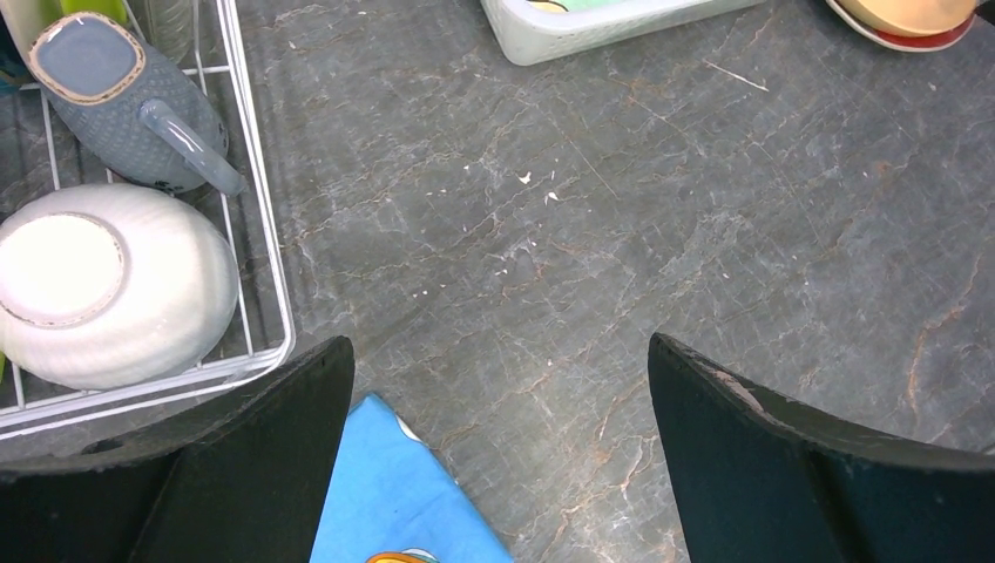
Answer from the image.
Select the object closer to the gripper's fingertips: the dish rack at 63,407 or the blue cloth at 399,509.
Answer:
blue cloth
With the gripper camera fixed, should the grey mug be shifted right or left to centre it horizontally?
Answer:
right
What's the horizontal direction, as seen in this image, that the white bowl at 119,272 should be moved to line up with the gripper?
Answer:
right
Which direction on screen, down or up, brings the white bowl at 119,272 to the grey mug?
Answer:
up
Would moving the gripper ahead by 190 mm leave its fingertips short of the grey mug?
Answer:
no
